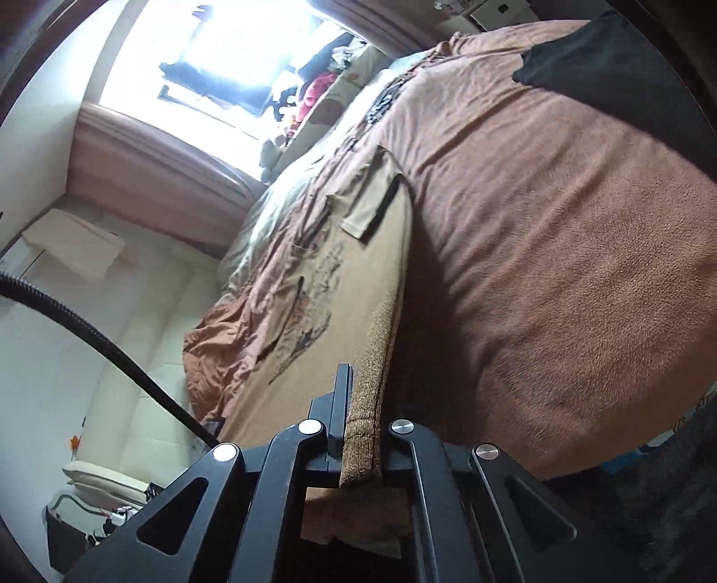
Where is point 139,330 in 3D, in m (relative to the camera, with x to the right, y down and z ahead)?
(-1.215, 0.152, 1.239)

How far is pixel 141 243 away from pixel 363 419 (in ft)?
7.13

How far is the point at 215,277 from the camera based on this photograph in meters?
1.84

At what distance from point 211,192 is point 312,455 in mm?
1915

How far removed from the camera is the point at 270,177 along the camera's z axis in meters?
1.76

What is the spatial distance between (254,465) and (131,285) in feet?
6.17

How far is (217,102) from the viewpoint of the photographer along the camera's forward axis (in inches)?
61.17

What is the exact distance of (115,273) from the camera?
4.264 ft

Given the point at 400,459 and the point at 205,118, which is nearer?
the point at 400,459

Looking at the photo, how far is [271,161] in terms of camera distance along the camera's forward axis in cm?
170.4

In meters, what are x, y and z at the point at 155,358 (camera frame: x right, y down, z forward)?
(-1.066, 0.296, 1.207)

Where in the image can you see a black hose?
[90, 323]

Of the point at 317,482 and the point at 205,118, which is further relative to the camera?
the point at 205,118

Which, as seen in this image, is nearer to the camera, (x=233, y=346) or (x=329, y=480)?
(x=329, y=480)

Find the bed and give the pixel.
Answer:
(560, 251)

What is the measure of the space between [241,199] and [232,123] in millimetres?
822

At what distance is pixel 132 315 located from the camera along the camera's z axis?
126.0 centimetres

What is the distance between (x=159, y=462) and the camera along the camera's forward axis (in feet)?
2.77

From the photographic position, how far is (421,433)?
82mm
